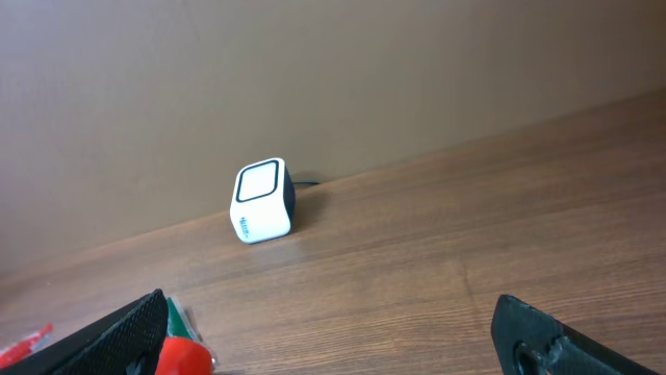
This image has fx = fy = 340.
1. distance from camera to the boxy white scanner @ (x=264, y=194), in mm? Return JSON.
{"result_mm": 515}
2. Operator check: the boxy white scanner @ (x=264, y=194) left or right of TCP? Return JSON.
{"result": "left"}
